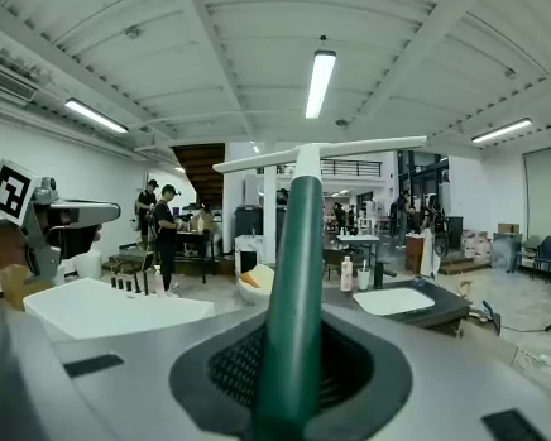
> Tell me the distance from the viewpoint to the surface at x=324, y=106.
2692 mm
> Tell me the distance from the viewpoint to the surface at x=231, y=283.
3269 mm
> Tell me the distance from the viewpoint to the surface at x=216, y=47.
1404 mm
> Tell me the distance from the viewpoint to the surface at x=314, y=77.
1567 mm
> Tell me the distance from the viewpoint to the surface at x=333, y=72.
1839 mm
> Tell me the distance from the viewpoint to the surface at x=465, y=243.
3309 mm
